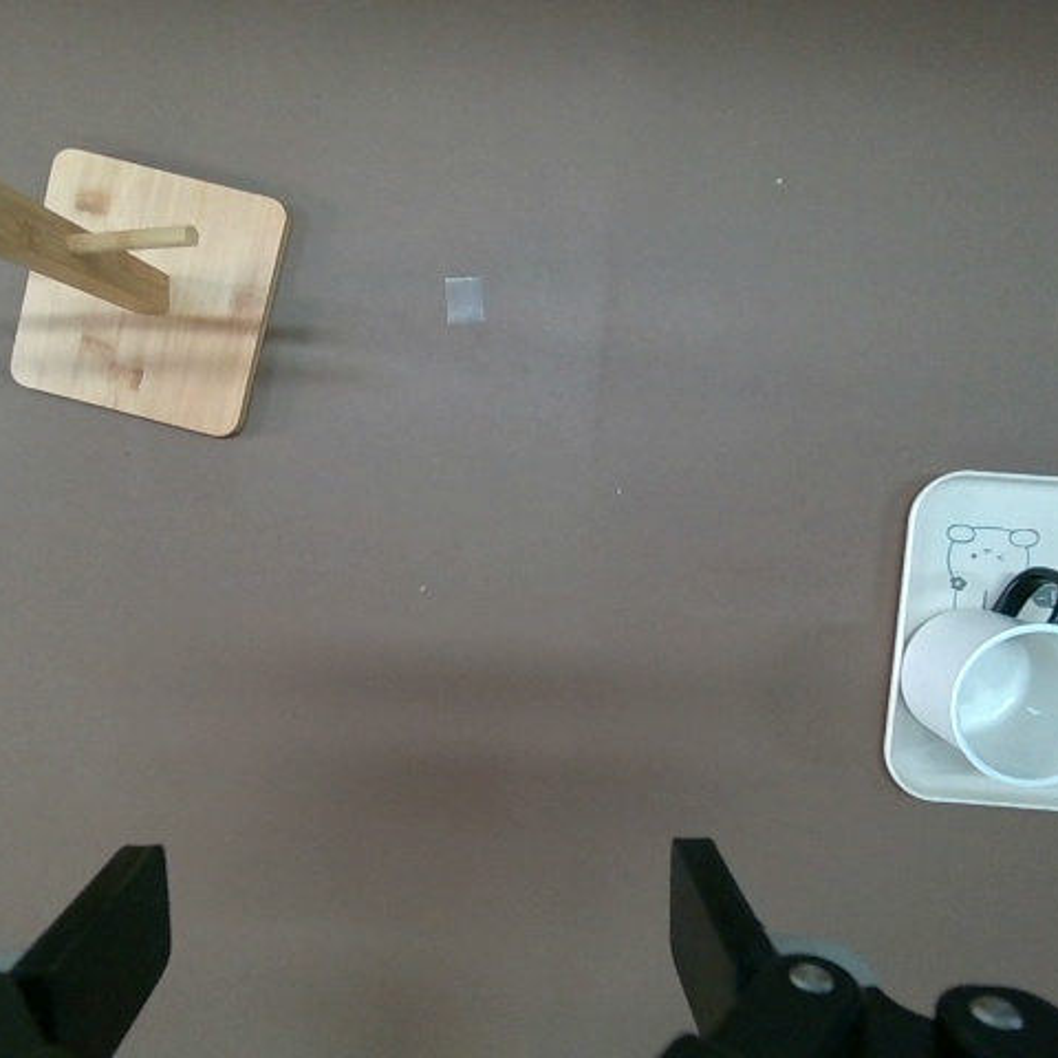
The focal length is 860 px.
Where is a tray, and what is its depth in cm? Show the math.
Pixel: (979, 527)
Edge pixels: (1028, 807), (1051, 477)
Size in the image = sqrt((1051 - 1028)^2 + (807 - 477)^2) = 331 px
Real size: about 22.1 cm
Depth = focal length * real size / size in the image = 860 * 22.1 / 331 = 57.4 cm
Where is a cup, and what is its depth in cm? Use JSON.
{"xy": [1017, 693], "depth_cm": 56.4}
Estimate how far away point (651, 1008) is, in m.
0.593
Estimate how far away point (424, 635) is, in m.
0.580
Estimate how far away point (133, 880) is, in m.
0.136
